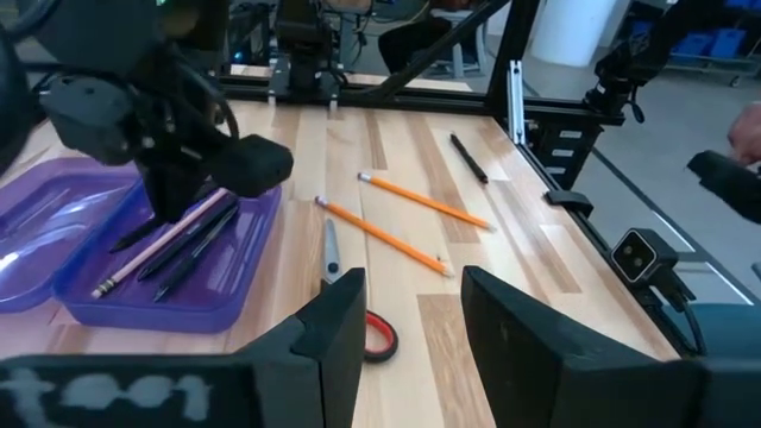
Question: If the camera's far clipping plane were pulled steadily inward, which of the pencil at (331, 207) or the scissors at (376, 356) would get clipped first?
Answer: the pencil

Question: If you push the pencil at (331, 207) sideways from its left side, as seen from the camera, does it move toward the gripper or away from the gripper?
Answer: toward the gripper

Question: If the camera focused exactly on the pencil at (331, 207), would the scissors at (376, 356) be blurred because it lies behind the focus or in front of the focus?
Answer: in front of the focus

